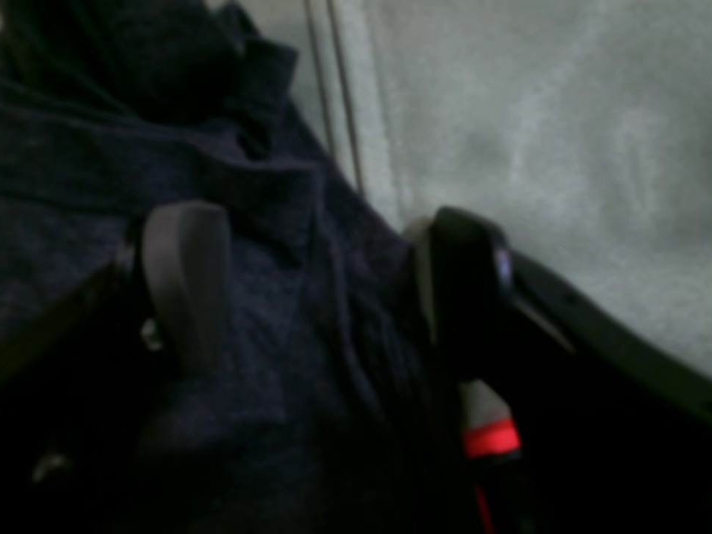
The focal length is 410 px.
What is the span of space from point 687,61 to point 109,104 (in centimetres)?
14.4

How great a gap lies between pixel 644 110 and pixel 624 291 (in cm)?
4.5

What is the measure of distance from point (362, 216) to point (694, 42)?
0.301 ft

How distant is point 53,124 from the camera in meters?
0.099

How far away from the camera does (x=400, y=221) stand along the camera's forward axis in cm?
10.0

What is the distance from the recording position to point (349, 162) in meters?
0.104

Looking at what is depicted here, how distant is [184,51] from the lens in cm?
9.8

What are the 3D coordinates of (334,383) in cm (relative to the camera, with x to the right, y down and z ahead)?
(-0.5, 2.7, 9.4)

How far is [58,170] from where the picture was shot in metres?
0.100

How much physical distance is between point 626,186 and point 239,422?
0.358ft

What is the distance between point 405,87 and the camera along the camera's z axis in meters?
0.110

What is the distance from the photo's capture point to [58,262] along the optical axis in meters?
0.100

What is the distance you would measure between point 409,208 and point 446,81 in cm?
3.6

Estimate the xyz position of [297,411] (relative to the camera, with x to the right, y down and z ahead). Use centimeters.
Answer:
(-1.4, 3.4, 9.5)

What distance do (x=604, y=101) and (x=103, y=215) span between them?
13.0 cm

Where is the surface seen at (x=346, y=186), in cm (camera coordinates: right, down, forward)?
(-0.3, -2.0, 10.0)

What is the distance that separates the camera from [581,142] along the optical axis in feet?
0.345

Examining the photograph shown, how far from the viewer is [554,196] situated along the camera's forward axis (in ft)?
0.347
